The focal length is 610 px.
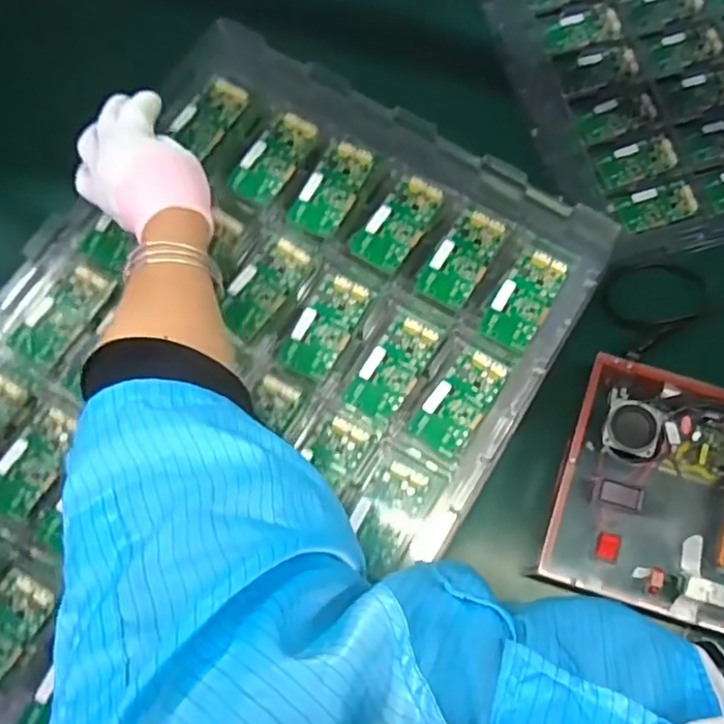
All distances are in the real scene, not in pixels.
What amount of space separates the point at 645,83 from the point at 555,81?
0.113 metres

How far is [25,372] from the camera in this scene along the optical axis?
23.31 inches

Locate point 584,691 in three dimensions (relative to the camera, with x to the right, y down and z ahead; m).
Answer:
(0.081, 0.119, 0.198)

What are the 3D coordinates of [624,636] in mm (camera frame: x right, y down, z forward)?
(134, 141, 280)

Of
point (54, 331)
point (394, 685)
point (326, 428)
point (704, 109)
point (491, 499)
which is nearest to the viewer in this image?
point (394, 685)

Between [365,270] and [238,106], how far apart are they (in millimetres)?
210

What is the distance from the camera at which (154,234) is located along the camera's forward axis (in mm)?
511

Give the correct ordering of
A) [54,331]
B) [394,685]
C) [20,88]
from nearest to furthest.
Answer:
1. [394,685]
2. [54,331]
3. [20,88]

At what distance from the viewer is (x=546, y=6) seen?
32.16 inches

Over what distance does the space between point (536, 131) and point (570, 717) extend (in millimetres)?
727

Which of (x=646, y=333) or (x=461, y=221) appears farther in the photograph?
(x=646, y=333)

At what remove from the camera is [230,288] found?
59.2 centimetres

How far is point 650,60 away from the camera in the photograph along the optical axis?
30.49 inches

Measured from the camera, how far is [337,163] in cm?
62.1

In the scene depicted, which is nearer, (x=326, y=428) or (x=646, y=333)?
(x=326, y=428)

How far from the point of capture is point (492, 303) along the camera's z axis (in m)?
0.556

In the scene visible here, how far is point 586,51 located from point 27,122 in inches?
30.84

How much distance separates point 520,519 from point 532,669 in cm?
47.7

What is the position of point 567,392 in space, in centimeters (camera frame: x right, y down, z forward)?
(24.6, 3.7, 69.3)

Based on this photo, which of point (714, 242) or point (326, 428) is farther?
point (714, 242)

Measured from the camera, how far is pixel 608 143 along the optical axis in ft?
2.469

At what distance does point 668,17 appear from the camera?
0.789m

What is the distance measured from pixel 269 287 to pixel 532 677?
1.467 feet
